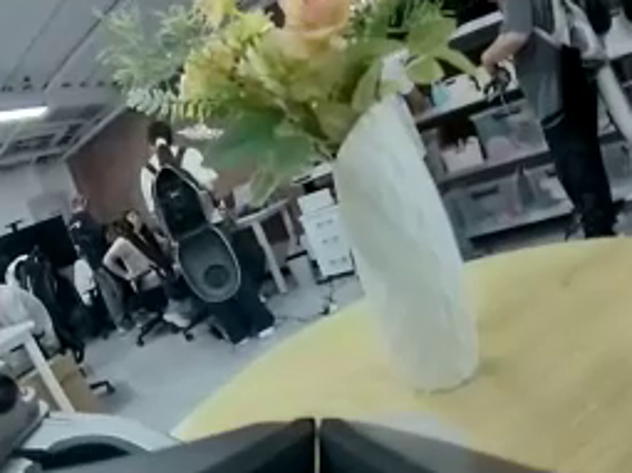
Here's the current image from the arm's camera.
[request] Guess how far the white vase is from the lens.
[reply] About 8.8in
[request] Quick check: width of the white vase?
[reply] About 2.6in
